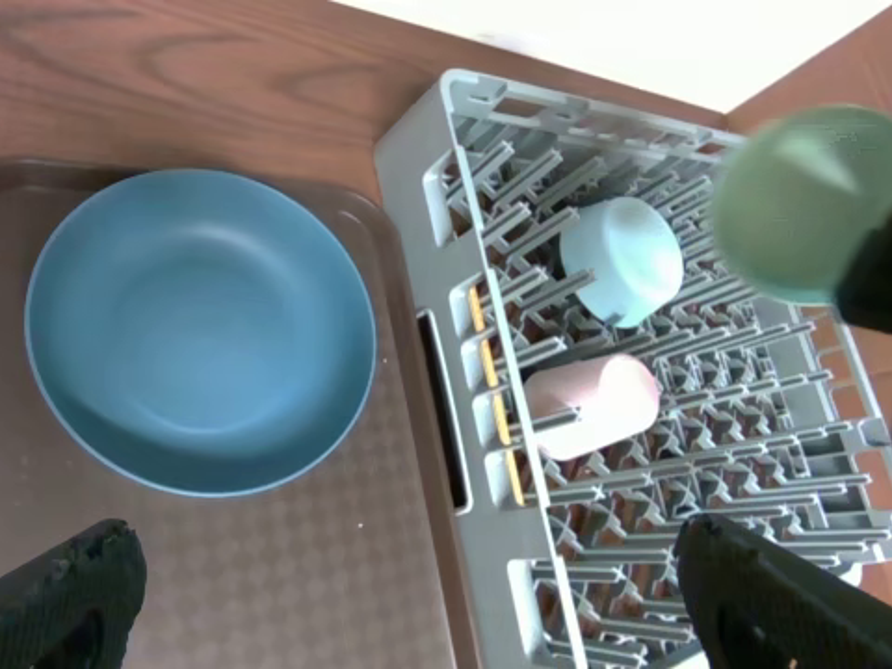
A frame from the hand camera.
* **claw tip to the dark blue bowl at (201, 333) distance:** 13.0 in
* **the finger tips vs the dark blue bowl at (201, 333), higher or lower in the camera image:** lower
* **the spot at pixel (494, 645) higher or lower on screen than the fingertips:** lower
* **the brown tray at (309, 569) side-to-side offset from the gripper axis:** left 2.4 in
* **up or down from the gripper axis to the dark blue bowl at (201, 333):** down
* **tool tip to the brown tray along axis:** 8.3 in
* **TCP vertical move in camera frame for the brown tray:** down
